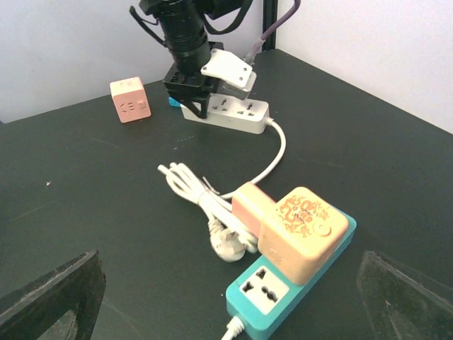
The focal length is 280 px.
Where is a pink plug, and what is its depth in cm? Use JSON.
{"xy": [128, 92], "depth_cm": 49.5}
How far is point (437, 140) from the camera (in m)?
0.43
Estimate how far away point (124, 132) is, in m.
0.50
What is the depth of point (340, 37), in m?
0.58
